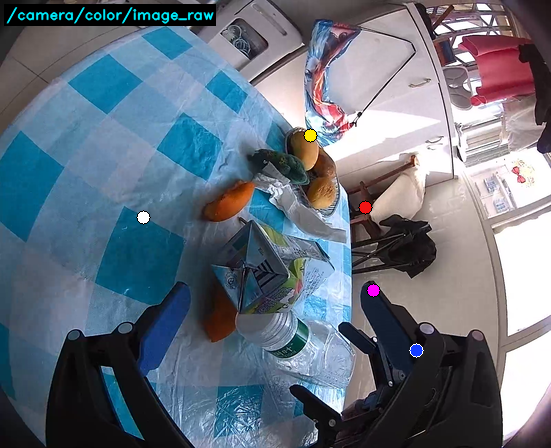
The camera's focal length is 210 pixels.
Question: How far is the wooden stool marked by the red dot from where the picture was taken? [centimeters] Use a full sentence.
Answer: The distance between the lens and the wooden stool marked by the red dot is 122 cm.

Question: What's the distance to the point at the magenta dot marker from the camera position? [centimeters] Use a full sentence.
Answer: The point at the magenta dot marker is at a depth of 9 cm.

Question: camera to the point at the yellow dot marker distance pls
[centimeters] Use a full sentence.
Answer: Along the camera's viewing axis, the point at the yellow dot marker is 30 cm out.

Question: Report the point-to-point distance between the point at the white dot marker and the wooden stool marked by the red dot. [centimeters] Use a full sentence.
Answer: As the crow flies, the point at the white dot marker to the wooden stool marked by the red dot is 127 cm.

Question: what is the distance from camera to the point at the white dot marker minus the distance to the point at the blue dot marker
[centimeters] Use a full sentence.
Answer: Relative to the point at the blue dot marker, the point at the white dot marker is further back by 8 cm.

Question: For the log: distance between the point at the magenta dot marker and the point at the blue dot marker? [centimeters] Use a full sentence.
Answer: Taking depth into account, the point at the magenta dot marker and the point at the blue dot marker are 4 cm apart.

